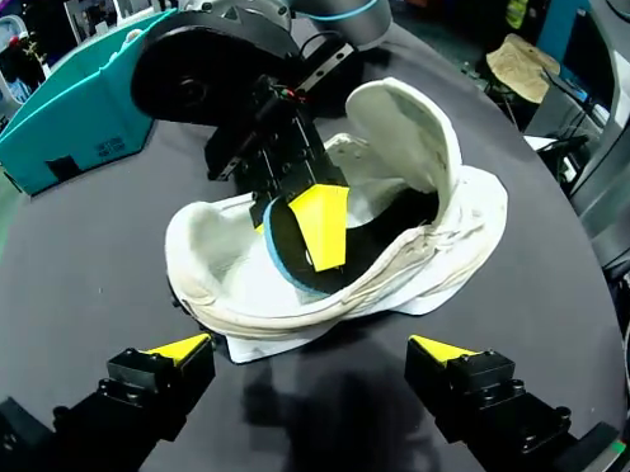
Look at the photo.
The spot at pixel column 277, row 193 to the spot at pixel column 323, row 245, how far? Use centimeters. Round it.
about 4 centimeters

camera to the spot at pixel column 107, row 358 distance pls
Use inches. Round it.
about 7 inches

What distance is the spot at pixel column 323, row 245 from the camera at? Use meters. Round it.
about 0.12 meters

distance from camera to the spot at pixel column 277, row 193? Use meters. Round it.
about 0.14 meters

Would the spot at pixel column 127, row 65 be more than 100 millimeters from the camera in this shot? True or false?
true

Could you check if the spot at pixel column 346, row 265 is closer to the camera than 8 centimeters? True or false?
false

